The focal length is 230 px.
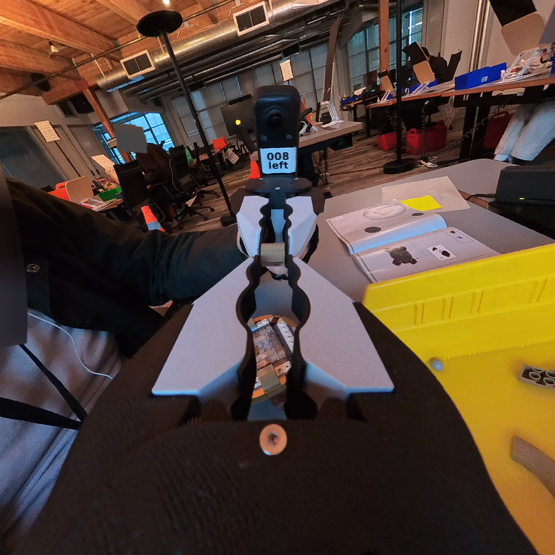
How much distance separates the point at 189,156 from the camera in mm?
4207

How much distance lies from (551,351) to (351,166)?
4156 millimetres

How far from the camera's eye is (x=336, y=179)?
136.43 inches

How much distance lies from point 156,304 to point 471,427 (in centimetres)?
46.2

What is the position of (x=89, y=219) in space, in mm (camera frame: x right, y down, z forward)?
(-288, -89, 356)

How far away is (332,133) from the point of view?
4.909 ft

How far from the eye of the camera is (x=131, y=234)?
402 mm

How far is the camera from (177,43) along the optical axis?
4.649 metres

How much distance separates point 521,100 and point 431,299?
2418mm

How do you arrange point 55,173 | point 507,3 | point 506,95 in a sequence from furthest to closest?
1. point 55,173
2. point 506,95
3. point 507,3

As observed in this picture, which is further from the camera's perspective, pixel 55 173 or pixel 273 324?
pixel 55 173

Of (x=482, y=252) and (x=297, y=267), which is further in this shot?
(x=482, y=252)

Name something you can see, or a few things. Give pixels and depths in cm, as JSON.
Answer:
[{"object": "dark studded brick", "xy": [537, 377], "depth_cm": 18.9}, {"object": "open instruction booklet", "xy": [405, 240], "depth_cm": 41.4}, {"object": "bin", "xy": [465, 300], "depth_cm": 19.8}, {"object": "partly built round lego model", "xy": [271, 351], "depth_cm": 24.1}]

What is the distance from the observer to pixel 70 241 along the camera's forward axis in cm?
33.5

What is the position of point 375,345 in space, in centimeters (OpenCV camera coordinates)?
(3.2, 2.2, 7.7)

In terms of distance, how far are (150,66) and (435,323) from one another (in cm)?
675.2

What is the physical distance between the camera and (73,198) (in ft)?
7.778

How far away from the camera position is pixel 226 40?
469.7cm
